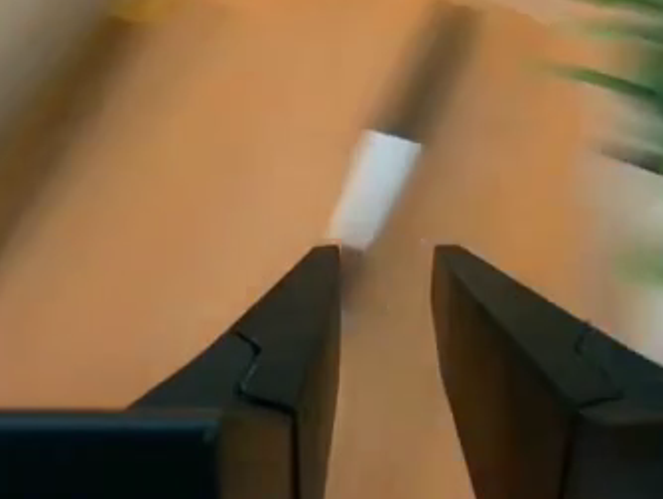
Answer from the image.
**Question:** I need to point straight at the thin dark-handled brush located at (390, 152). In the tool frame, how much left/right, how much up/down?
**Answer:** Right: 1.1 cm and down: 2.3 cm.

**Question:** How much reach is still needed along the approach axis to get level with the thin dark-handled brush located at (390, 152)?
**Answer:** About 12.5 cm.

